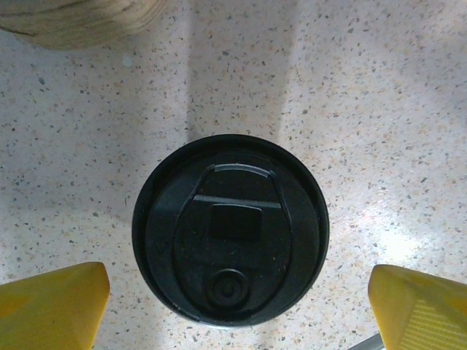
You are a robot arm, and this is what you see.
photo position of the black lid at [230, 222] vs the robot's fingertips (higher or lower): Higher.
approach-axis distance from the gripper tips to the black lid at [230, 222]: 22 millimeters.
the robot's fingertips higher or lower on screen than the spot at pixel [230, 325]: Higher.
